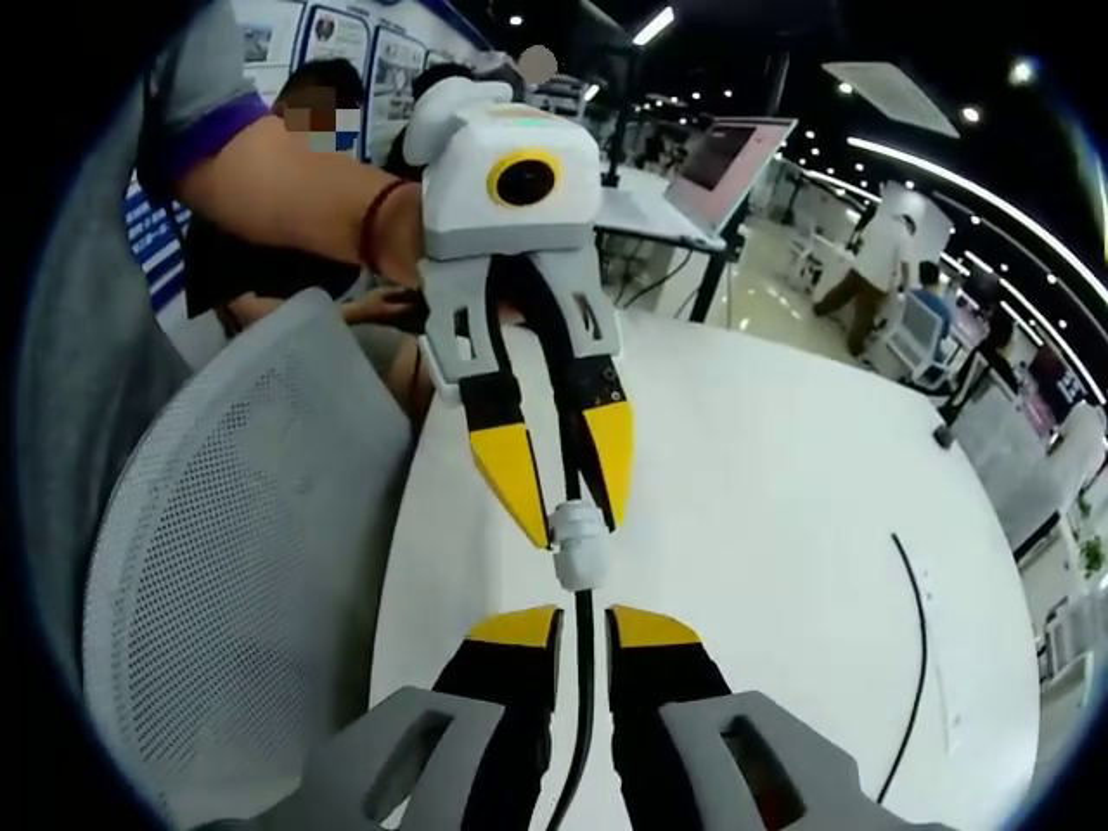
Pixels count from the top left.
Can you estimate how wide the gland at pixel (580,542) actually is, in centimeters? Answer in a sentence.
The breadth of the gland at pixel (580,542) is about 2.0 cm.
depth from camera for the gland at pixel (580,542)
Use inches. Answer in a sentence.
The gland at pixel (580,542) appears at a camera distance of 4.9 in.
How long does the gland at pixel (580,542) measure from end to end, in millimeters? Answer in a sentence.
The actual length of the gland at pixel (580,542) is close to 32 mm.
